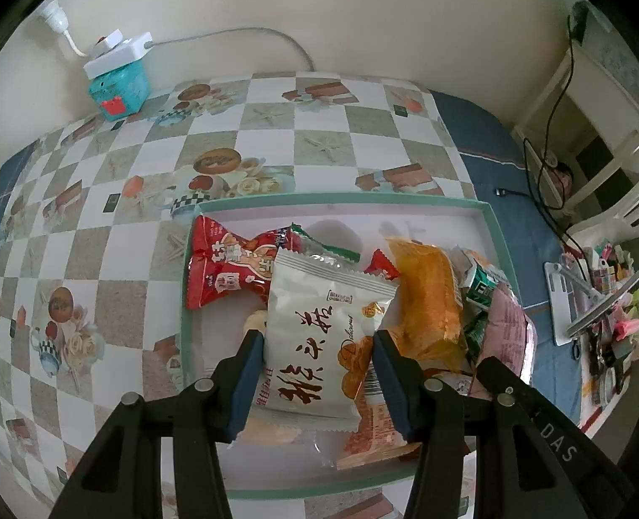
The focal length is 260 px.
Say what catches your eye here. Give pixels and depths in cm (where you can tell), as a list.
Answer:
- red wrapped snack (224,271): 16.4 cm
- checkered tablecloth (275,120): 27.9 cm
- orange packet (426,301): 16.6 cm
- white power adapter (121,55)
- green-and-white packet (483,288): 17.7 cm

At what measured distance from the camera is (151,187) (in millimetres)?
228

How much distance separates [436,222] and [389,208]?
0.056m

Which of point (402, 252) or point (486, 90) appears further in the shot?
point (486, 90)

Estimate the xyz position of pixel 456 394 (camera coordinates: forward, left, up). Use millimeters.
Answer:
(66, -44, -42)

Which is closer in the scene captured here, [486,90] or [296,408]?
[296,408]

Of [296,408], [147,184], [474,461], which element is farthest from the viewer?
[147,184]

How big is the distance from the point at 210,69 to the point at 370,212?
0.350m

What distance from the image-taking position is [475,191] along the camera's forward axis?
27.4cm

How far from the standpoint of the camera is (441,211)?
0.793 ft

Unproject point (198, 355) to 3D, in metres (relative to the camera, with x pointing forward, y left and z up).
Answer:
(0.169, 0.091, -0.071)

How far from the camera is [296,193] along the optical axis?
20.5 centimetres

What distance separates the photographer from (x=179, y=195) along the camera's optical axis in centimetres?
22.7

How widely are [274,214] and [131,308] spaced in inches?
6.14

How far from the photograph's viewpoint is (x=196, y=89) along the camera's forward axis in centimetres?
30.0

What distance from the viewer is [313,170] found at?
25.3 centimetres

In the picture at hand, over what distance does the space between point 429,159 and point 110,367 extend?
408 mm

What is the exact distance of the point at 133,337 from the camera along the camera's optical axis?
0.567ft
